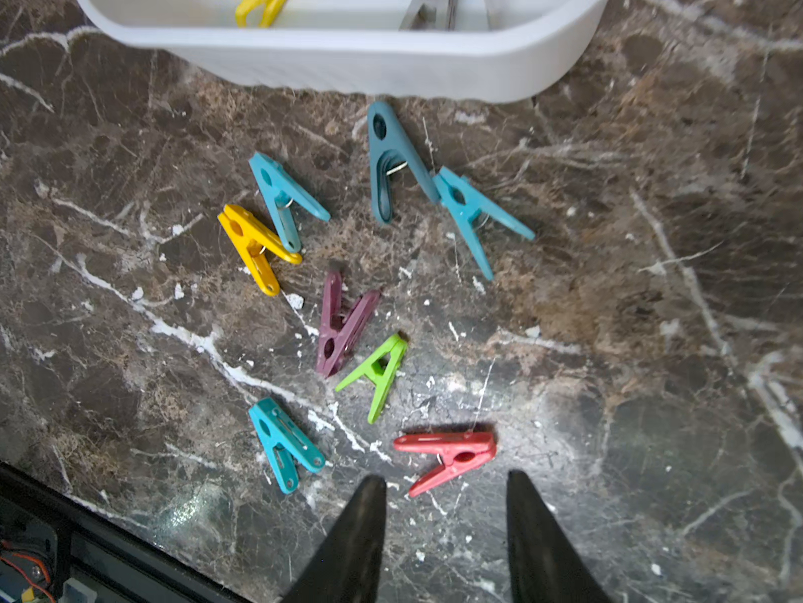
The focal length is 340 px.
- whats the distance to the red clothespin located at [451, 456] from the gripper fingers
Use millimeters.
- Estimated at 86 millimeters.
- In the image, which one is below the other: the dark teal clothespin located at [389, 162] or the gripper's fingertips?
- In the image, the gripper's fingertips are below the dark teal clothespin located at [389, 162].
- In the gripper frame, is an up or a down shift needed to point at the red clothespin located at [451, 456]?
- To aim directly at the red clothespin located at [451, 456], the end effector must shift, in its own frame, down.
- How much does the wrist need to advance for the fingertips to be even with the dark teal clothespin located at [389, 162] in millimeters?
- Estimated 127 millimeters.
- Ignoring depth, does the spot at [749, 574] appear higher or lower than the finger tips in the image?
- In the image, the spot at [749, 574] appears lower than the finger tips.
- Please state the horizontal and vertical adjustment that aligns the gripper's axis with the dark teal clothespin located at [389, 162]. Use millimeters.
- Move the gripper 30 millimeters to the left and 69 millimeters up.
